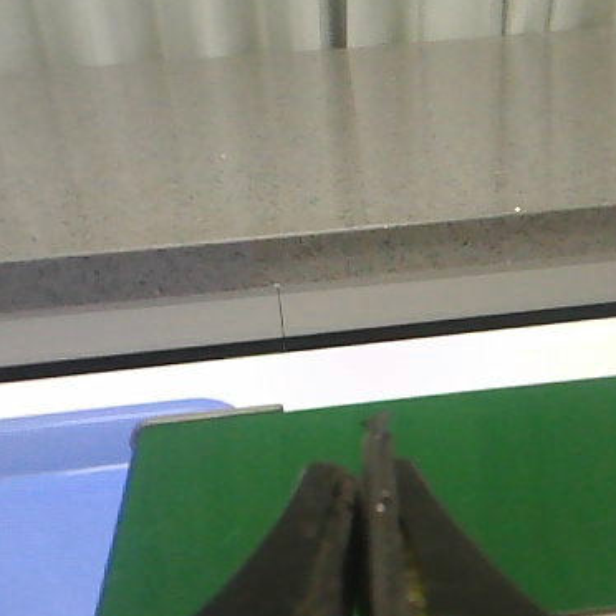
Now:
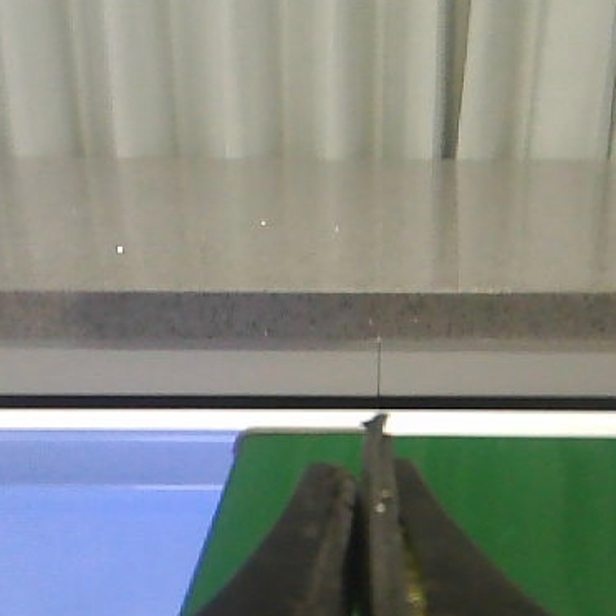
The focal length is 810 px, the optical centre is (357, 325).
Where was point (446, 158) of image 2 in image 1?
[336, 47]
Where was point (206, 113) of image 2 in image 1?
[68, 16]
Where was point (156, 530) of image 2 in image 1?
[64, 524]
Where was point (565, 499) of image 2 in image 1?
[467, 466]
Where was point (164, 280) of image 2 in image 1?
[39, 243]
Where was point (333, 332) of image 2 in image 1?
[229, 281]
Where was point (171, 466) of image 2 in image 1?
[72, 450]
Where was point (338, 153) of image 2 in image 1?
[221, 49]
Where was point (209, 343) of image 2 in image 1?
[98, 306]
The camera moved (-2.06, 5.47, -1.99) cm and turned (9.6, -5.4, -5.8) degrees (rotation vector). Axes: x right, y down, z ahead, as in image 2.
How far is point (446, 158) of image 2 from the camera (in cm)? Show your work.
In image 1: (336, 47)
Lens distortion: small
Corrected for the turn = (336, 47) rotated by (-9.6, 5.4, 5.8) degrees = (432, 194)
Parallax in y = 194 - 158 = 36 px
Pixels from centre = 194 - 325 = -131 px
Depth = (focal length * move down - pixels from centre * move ahead) / parallax = (810 * 5.47 - (-131) * (-1.99)) / 36 = (4430.7 - 260.69) / 36 = 4170.01 / 36 = 115.8 cm
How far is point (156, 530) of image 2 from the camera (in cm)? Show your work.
In image 1: (64, 524)
Lens distortion: small
Corrected for the turn = (64, 524) rotated by (-9.6, 5.4, 5.8) degrees = (109, 638)
Parallax in y = 638 - 530 = 108 px
Pixels from centre = 638 - 325 = 313 px
Depth = (focal length * move down - pixels from centre * move ahead) / parallax = (810 * 5.47 - 313 * (-1.99)) / 108 = (4430.7 - (-622.87)) / 108 = 5053.57 / 108 = 46.8 cm
